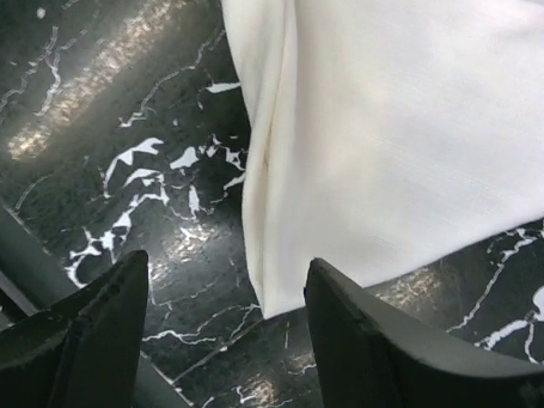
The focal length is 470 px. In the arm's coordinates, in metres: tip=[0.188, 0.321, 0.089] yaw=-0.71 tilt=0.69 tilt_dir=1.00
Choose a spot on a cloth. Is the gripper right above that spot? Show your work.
Cloth: at (420, 55)
Going straight down, the gripper lands at: (237, 228)
Gap right in the picture ≈ 0.075 m
Gap up in the picture ≈ 0.072 m
Picture right, in the arm's axes = (cos(yaw), sin(yaw)) = (cos(-0.71), sin(-0.71)) = (0.758, -0.652)
Picture up, in the arm's axes = (-sin(yaw), cos(yaw)) = (0.652, 0.758)
Move = gap right × picture right + gap up × picture up = 0.075 × (0.758, -0.652) + 0.072 × (0.652, 0.758) = (0.104, 0.006) m
Goal = tip + move = (0.188, 0.321) + (0.104, 0.006) = (0.292, 0.327) m
Length of the move = √(0.104² + 0.006²) = 0.104 m
Lined up (within 0.02 m)? 0.104 ≥ 0.02, so no
